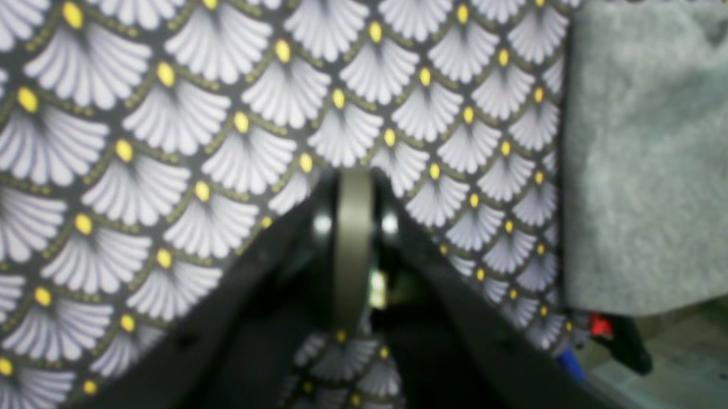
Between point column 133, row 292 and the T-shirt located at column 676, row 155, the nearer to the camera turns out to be point column 133, row 292.
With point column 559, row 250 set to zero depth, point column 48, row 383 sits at -8.3 centimeters.
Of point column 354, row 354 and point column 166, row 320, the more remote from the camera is point column 354, row 354.
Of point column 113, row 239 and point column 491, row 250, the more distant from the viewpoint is point column 491, row 250.
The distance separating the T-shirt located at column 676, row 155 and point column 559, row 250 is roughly 7.3 centimeters.
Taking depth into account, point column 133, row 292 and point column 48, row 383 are 4.5 centimeters apart.
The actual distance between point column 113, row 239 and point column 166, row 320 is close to 3.5 centimeters.
